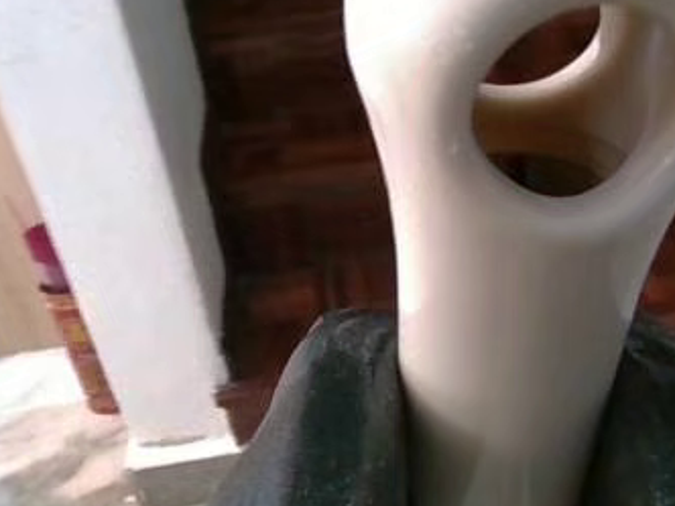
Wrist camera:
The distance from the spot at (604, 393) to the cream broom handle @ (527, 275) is 1.8 centimeters.
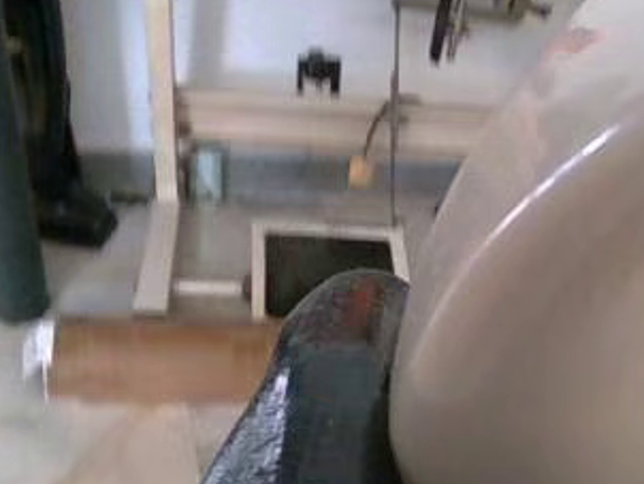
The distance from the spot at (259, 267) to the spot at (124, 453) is 35.6 centimeters.
